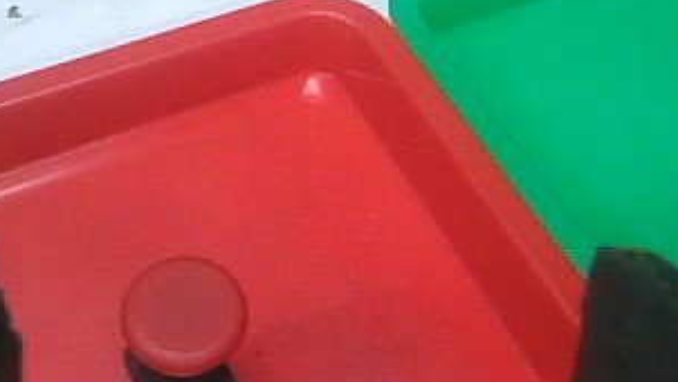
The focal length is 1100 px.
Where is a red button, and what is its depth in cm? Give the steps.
Location: (182, 313)
Edge pixels: (122, 316), (245, 316)
Apparent span = 245 − 122 = 123 px
Actual span ≈ 3.6 cm
Depth = focal length × actual span / apparent span = 1100 × 3.6 / 123 = 32.2 cm
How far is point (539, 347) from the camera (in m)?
0.401
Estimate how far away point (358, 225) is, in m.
0.443
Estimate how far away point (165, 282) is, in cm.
33.3
